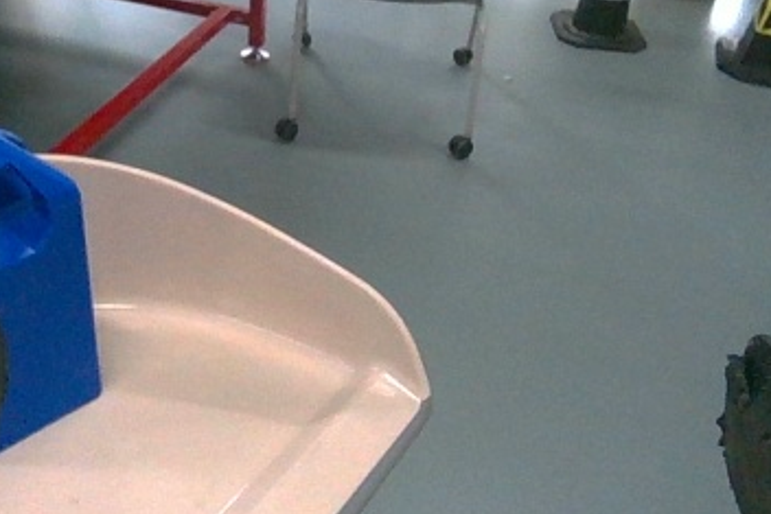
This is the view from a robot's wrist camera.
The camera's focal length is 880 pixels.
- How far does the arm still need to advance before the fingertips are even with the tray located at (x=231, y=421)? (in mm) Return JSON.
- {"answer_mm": 121}
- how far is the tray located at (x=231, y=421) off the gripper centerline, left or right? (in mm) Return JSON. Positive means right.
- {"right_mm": -29}
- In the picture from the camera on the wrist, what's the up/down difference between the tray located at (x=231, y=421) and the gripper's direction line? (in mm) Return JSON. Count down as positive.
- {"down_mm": 144}
